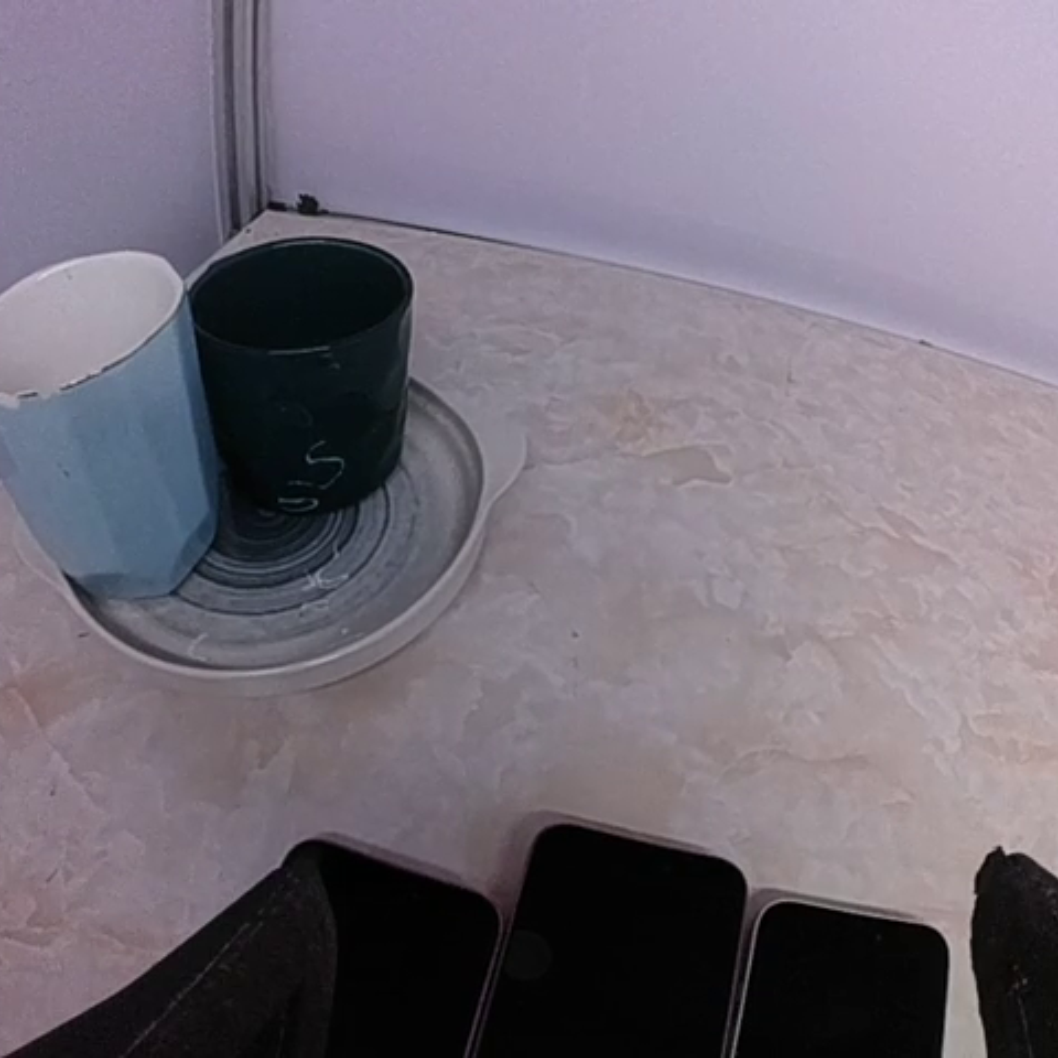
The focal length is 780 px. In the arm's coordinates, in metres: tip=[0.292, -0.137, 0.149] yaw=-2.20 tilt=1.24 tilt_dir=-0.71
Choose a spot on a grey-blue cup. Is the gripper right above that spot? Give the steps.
Grey-blue cup: pixel (111, 483)
Where the gripper would land: (546, 1037)
Offset right in the picture: about -0.153 m
Offset up in the picture: about 0.125 m
Picture right, in the arm's axes = (cos(yaw), sin(yaw)) = (cos(-2.20), sin(-2.20)) = (-0.589, -0.808)
Picture up, in the arm's axes = (-sin(yaw), cos(yaw)) = (0.808, -0.589)
Move = offset right * picture right + offset up * picture up = -0.153 * (-0.589, -0.808) + 0.125 * (0.808, -0.589) = (0.191, 0.050) m
Target = tip + move = (0.292, -0.137) + (0.191, 0.050) = (0.483, -0.087) m
Distance to move = sqrt(0.191^2 + 0.050^2) = 0.197 m
Lined up (within 0.02 m)? 0.197 >= 0.02, so no
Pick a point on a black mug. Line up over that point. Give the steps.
Black mug: pixel (300, 318)
Where the gripper would land: (546, 1037)
Offset right in the picture: about -0.129 m
Offset up in the picture: about 0.251 m
Picture right, in the arm's axes = (cos(yaw), sin(yaw)) = (cos(-2.20), sin(-2.20)) = (-0.589, -0.808)
Picture up, in the arm's axes = (-sin(yaw), cos(yaw)) = (0.808, -0.589)
Move = offset right * picture right + offset up * picture up = -0.129 * (-0.589, -0.808) + 0.251 * (0.808, -0.589) = (0.279, -0.044) m
Target = tip + move = (0.292, -0.137) + (0.279, -0.044) = (0.571, -0.181) m
Distance to move = sqrt(0.279^2 + (-0.044)^2) = 0.282 m
Lined up before the move (within 0.02 m)? 0.282 >= 0.02, so no
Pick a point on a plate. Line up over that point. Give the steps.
Plate: pixel (296, 600)
Where the gripper would land: (546, 1037)
Offset right in the picture: about -0.103 m
Offset up in the picture: about 0.144 m
Picture right, in the arm's axes = (cos(yaw), sin(yaw)) = (cos(-2.20), sin(-2.20)) = (-0.589, -0.808)
Picture up, in the arm's axes = (-sin(yaw), cos(yaw)) = (0.808, -0.589)
Move = offset right * picture right + offset up * picture up = -0.103 * (-0.589, -0.808) + 0.144 * (0.808, -0.589) = (0.177, -0.002) m
Target = tip + move = (0.292, -0.137) + (0.177, -0.002) = (0.469, -0.139) m
Distance to move = sqrt(0.177^2 + (-0.002)^2) = 0.177 m
Lined up before the move (within 0.02 m)? 0.177 >= 0.02, so no
